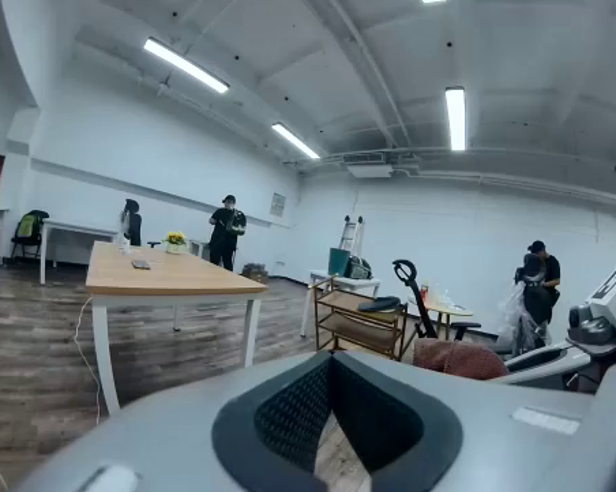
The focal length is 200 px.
extra camera distance pixel [226, 325] compared to the table located at [168, 275] - 1.3 m
deeper object, pixel [278, 68] vs pixel [341, 265] - pixel [278, 68]
